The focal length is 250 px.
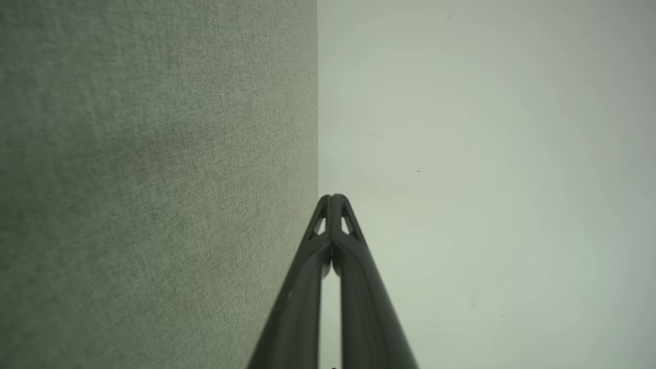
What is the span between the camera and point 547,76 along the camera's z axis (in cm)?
37.2
